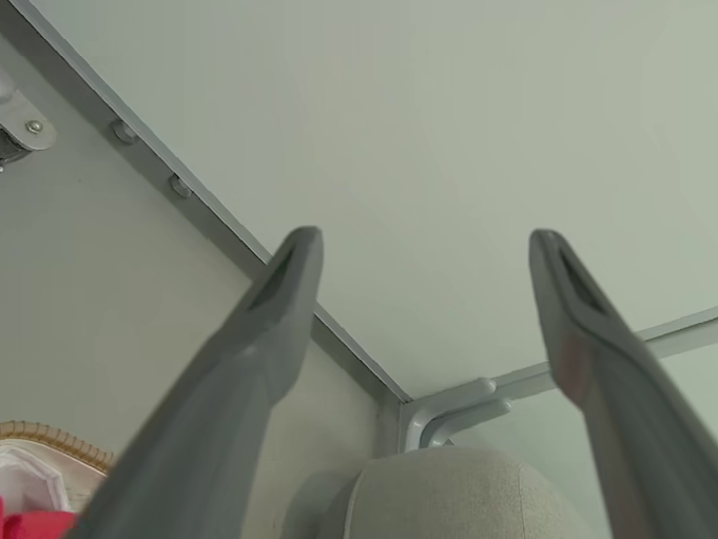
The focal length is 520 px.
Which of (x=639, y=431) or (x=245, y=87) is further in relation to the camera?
(x=245, y=87)

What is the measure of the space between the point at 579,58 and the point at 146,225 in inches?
23.12

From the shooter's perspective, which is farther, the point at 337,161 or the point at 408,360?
the point at 408,360

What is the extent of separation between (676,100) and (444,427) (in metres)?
0.717

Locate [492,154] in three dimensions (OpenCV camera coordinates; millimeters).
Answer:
(170, -144, 619)

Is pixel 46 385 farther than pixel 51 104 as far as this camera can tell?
No

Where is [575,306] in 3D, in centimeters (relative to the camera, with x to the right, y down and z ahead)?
(3.4, 0.6, 7.7)

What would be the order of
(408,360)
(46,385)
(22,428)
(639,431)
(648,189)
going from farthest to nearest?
(408,360), (648,189), (46,385), (22,428), (639,431)

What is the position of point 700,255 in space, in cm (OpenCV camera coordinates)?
(49.2, -1.7, 68.5)

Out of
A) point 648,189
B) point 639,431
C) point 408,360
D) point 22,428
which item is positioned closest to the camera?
point 639,431

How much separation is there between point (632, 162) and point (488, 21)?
260 millimetres

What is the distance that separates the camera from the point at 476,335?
849 millimetres

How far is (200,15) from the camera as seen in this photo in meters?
0.550

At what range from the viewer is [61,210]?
0.617 m

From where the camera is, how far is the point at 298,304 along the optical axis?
0.092 m

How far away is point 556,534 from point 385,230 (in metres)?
0.426

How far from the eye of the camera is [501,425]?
39.88 inches

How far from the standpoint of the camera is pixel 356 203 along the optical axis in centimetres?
69.6

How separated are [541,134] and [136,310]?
1.772 ft

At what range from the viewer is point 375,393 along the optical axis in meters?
1.049

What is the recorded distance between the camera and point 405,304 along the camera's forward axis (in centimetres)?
81.9

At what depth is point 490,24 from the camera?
51.1cm

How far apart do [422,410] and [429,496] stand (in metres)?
0.350
